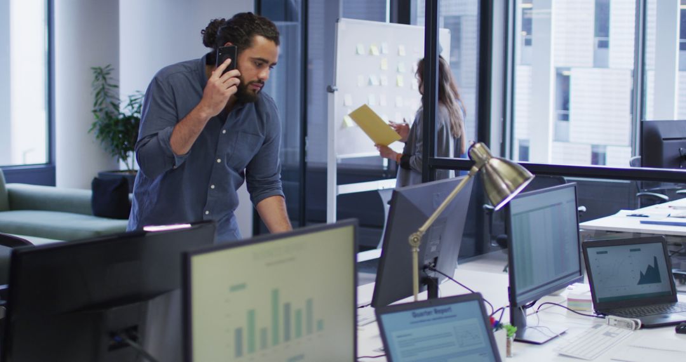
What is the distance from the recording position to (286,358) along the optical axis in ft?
4.32

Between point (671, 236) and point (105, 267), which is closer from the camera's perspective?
point (105, 267)

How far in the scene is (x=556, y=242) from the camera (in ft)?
7.38

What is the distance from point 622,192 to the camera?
6.14 meters

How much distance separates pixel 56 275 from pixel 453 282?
5.45 ft

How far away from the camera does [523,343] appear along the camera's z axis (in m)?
2.09

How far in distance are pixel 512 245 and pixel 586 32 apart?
4.79 m

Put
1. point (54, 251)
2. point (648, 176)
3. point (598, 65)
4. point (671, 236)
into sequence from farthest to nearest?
point (598, 65) > point (671, 236) > point (648, 176) > point (54, 251)

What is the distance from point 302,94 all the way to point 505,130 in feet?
5.93

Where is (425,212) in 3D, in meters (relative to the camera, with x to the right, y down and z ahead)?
(0.22, 0.08, 2.01)

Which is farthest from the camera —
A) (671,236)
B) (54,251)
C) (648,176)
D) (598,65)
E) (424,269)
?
(598,65)

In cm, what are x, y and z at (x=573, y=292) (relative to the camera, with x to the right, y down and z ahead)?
(77, 37, 257)

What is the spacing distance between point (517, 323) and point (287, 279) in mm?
1051

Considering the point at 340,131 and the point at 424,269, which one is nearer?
the point at 424,269

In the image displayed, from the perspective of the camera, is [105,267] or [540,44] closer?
[105,267]

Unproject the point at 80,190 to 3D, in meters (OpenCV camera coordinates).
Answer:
(-2.07, 0.07, 6.09)

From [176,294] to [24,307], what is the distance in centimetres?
30

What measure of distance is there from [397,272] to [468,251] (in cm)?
462

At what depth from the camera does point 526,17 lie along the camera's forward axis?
21.6ft

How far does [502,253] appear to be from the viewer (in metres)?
6.30

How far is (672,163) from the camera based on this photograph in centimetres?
416

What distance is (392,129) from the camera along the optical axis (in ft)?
16.0

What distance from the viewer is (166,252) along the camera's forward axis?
58.5 inches
